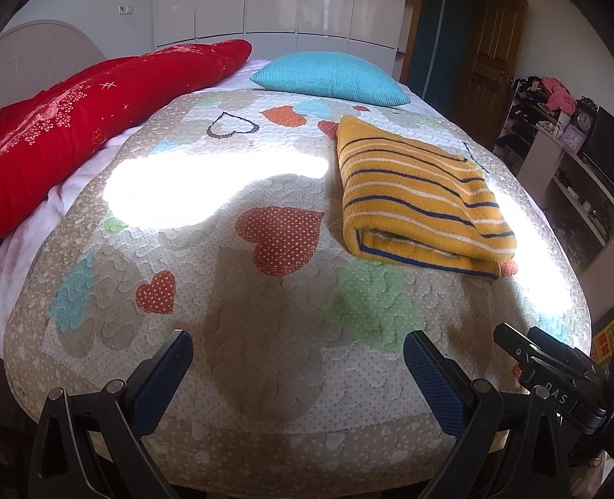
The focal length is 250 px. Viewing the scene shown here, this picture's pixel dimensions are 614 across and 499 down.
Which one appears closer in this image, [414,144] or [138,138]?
[414,144]

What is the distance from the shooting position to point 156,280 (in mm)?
195

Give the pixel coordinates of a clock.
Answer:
(584, 119)

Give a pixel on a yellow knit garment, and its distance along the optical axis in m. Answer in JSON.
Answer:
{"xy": [419, 198], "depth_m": 0.232}

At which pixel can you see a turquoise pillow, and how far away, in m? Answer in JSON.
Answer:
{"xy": [329, 80], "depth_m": 0.559}

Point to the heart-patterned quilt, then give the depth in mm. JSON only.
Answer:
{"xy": [260, 296], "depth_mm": 199}

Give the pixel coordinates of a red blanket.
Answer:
(78, 125)

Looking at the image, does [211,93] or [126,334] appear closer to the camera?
[126,334]

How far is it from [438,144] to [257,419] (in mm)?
595

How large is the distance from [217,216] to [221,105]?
411mm

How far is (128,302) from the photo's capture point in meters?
0.17

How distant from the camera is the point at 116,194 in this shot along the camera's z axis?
27.4 centimetres

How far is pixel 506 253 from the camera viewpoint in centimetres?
21.9

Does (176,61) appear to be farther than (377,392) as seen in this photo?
Yes

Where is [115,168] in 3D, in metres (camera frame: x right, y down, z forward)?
(-0.321, -0.140, 0.314)

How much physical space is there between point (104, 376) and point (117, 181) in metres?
0.29

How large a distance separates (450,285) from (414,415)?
0.444 ft

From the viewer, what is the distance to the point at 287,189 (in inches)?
11.94

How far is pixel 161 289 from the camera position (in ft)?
0.62

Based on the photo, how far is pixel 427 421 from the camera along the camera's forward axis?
0.14 metres

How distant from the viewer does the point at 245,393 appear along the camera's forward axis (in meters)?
0.15

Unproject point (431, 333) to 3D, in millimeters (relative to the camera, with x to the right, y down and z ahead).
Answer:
(109, 72, 190)
